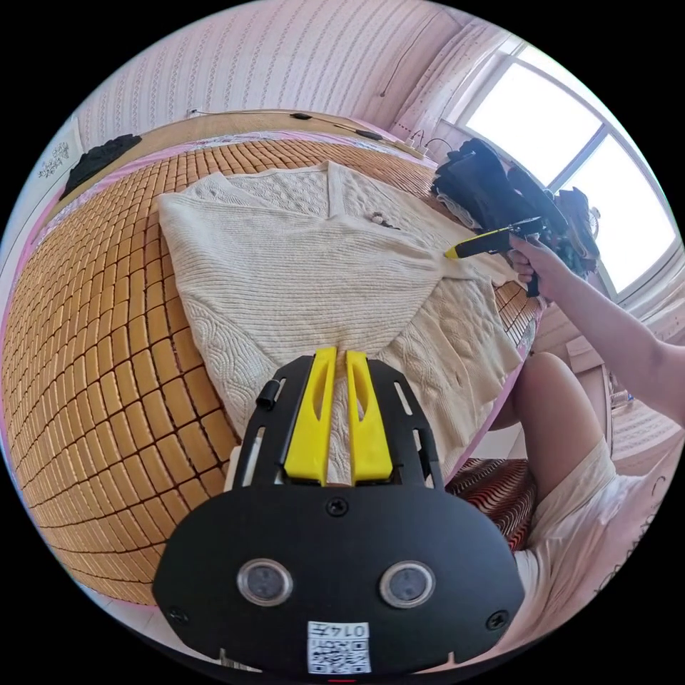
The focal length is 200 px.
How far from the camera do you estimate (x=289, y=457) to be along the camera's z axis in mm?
64

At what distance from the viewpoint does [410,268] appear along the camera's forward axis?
33.3 centimetres

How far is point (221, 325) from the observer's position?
0.194 m

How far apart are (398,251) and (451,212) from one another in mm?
559

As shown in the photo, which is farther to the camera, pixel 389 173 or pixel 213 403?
pixel 389 173

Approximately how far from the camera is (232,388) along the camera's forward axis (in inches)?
6.95

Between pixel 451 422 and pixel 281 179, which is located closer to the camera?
pixel 451 422

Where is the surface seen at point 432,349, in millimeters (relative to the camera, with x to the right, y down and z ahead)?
(126, 0, 274)

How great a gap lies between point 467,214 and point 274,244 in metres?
0.739

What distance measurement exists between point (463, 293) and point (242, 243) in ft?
1.375

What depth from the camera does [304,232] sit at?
30.0 cm

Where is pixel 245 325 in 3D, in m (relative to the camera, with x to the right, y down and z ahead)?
(-0.109, -0.027, 0.205)

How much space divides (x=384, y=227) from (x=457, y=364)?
31.7 centimetres

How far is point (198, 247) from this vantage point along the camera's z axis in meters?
0.210

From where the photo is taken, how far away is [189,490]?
0.446ft

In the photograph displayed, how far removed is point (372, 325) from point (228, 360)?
0.175 m

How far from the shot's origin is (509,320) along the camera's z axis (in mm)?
435

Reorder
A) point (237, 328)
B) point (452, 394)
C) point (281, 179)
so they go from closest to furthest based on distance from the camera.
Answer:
point (237, 328)
point (452, 394)
point (281, 179)

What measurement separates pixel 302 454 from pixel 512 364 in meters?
0.451

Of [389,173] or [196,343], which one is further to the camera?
[389,173]

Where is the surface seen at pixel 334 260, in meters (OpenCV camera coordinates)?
(-0.016, -0.138, 0.292)

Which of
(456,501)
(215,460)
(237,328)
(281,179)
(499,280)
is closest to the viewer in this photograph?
(456,501)

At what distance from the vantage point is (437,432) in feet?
0.762
